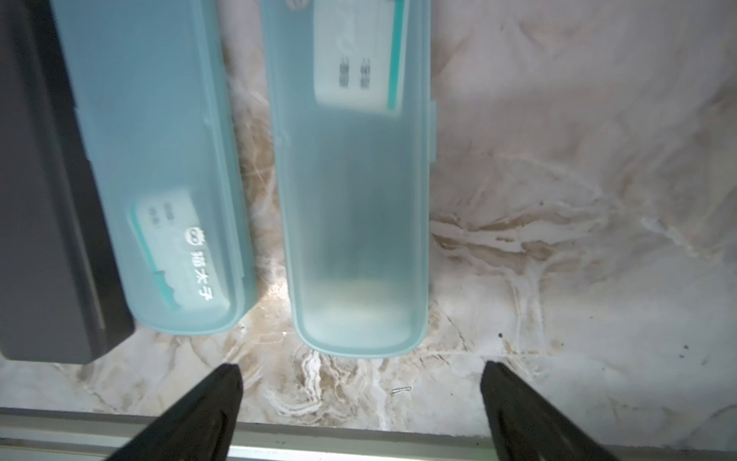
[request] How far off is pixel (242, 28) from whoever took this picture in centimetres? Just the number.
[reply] 13.3
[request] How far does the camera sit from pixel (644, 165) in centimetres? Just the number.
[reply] 12.3
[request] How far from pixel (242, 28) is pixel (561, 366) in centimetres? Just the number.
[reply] 24.5
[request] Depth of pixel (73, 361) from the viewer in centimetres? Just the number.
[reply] 15.4
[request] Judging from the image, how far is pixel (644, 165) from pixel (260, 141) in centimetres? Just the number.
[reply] 19.4
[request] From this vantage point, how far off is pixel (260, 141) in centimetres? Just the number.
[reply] 14.4
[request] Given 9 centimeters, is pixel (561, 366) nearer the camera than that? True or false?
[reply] false
